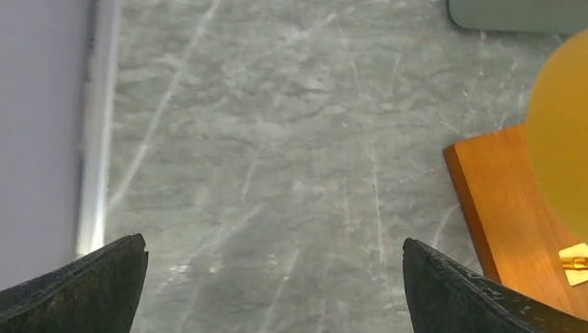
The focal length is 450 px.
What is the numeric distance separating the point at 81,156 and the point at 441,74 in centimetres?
27.0

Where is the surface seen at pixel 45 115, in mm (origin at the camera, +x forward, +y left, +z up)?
(265, 148, 30)

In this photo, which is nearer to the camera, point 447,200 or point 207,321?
point 207,321

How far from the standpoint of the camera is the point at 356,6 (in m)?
0.352

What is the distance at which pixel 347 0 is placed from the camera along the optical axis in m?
0.352

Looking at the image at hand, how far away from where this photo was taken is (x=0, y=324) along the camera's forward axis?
7.5 centimetres

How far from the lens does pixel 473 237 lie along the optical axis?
31.7cm

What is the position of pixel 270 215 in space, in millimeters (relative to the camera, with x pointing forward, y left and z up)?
(310, 16, -34)

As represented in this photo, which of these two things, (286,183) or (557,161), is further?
(286,183)

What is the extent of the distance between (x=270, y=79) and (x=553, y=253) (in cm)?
23.4

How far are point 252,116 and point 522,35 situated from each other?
227 millimetres

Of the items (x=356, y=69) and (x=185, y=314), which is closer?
(x=185, y=314)

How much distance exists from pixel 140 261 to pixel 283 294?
17.0 cm

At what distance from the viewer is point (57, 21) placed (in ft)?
0.930

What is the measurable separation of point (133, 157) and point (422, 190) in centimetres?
20.7

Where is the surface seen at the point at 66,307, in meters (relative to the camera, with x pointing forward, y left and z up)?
(0.096, 0.050, -0.031)

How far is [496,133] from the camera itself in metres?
0.319

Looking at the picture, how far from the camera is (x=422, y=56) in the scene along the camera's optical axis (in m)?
0.349

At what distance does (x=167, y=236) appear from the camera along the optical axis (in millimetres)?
299

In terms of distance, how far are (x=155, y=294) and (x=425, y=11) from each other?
0.291m

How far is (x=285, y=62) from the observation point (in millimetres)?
336

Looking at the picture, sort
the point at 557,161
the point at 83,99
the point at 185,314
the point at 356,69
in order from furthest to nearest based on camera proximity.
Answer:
the point at 356,69, the point at 83,99, the point at 185,314, the point at 557,161

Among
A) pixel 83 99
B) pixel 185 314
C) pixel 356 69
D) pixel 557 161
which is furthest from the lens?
pixel 356 69
